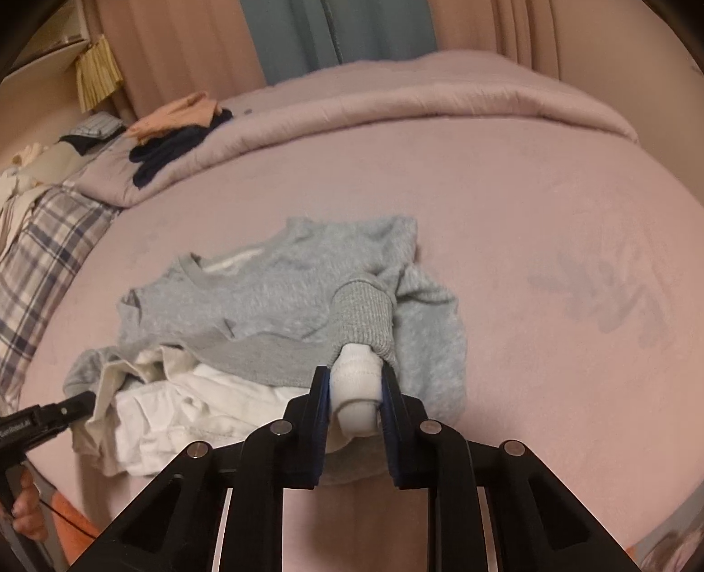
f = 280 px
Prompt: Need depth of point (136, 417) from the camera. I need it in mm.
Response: ~142mm

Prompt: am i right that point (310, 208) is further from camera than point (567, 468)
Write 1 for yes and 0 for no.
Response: 1

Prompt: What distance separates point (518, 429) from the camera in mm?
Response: ~132mm

